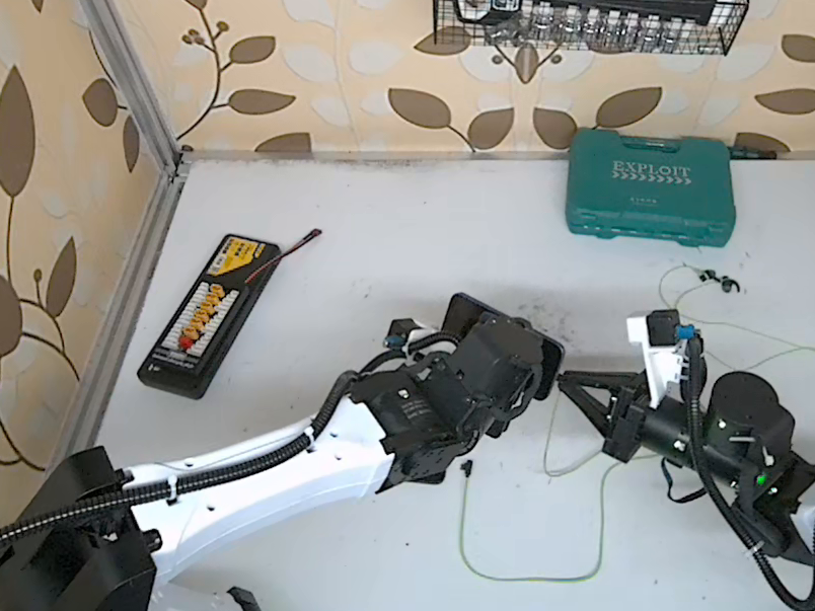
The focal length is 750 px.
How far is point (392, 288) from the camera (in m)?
1.07
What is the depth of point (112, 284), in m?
1.13
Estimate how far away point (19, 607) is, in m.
0.44
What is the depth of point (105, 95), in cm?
112.4
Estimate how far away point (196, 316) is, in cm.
99.0
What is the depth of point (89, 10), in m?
1.03
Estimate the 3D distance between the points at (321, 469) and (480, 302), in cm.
35.4
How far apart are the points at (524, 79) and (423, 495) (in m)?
0.63
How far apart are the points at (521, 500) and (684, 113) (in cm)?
66.3
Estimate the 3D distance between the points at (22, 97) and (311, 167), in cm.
43.4
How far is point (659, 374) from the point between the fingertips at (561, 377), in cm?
11.4
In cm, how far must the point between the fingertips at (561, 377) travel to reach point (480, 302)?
12.1
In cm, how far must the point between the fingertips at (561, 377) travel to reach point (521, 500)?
18.2
